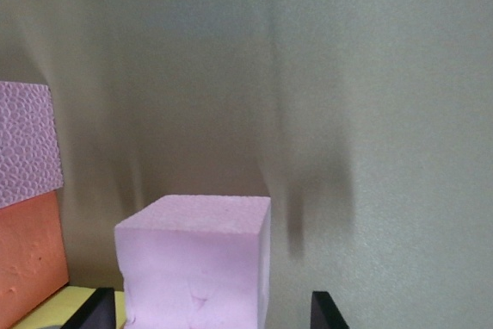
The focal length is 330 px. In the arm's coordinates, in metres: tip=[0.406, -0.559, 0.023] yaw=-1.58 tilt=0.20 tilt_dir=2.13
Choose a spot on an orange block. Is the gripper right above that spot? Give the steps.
Orange block: at (11, 259)
Where the gripper would land: (214, 308)
Offset right in the image: about -0.104 m
Offset up in the image: about 0.023 m
Image right, in the arm's axes = (cos(yaw), sin(yaw)) = (cos(-1.58), sin(-1.58)) = (-0.009, -1.000)
Image up, in the arm's axes = (-sin(yaw), cos(yaw)) = (1.000, -0.009)
Move = offset right * image right + offset up * image up = -0.104 * (-0.009, -1.000) + 0.023 * (1.000, -0.009) = (0.024, 0.104) m
New position = tip + move = (0.406, -0.559) + (0.024, 0.104) = (0.430, -0.455) m
Distance to move = sqrt(0.024^2 + 0.104^2) = 0.107 m
Lined up (within 0.02 m)? 0.107 >= 0.02, so no
